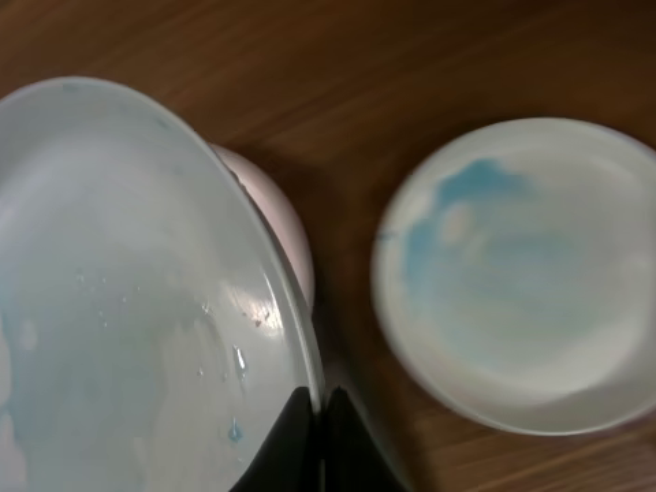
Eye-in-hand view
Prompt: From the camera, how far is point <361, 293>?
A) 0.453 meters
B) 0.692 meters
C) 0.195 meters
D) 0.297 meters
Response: D

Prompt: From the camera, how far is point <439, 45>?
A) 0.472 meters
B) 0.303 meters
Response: B

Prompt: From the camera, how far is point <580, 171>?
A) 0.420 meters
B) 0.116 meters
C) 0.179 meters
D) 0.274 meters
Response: D

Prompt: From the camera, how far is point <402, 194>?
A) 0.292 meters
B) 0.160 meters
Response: A

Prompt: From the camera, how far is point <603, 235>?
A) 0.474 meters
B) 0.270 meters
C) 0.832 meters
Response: B

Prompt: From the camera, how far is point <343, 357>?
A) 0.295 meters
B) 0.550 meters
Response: A

